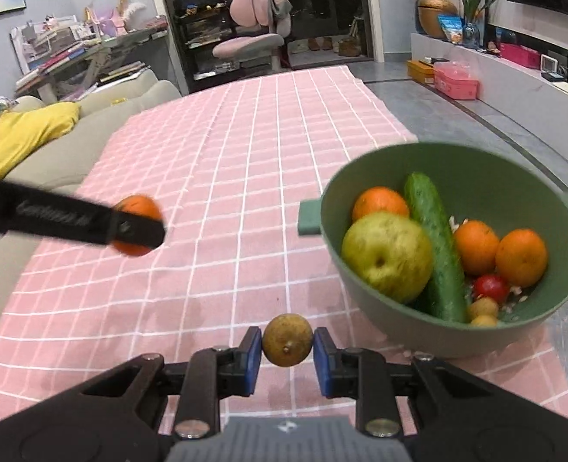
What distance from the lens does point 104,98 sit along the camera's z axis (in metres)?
1.24

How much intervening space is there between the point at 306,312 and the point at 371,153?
144 millimetres

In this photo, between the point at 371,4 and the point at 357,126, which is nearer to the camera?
the point at 357,126

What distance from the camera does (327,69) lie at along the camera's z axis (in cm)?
88.9

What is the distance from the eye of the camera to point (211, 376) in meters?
0.08

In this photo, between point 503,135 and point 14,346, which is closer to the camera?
point 14,346

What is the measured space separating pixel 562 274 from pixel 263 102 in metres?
0.67

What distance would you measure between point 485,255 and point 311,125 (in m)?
0.40

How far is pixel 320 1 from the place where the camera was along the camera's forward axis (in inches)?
125.60

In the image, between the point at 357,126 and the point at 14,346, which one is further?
the point at 357,126

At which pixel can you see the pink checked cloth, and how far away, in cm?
[224, 209], 38.8 cm

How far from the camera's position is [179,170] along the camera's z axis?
0.50 meters

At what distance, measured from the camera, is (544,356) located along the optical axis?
0.573 ft

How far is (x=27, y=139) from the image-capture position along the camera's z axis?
919mm

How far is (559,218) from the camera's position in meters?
0.18

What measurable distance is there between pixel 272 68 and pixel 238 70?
14.84 inches

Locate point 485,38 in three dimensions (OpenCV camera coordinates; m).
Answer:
(1.326, -1.323, 1.577)

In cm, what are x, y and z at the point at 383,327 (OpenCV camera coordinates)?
(6.1, 5.8, 18.6)
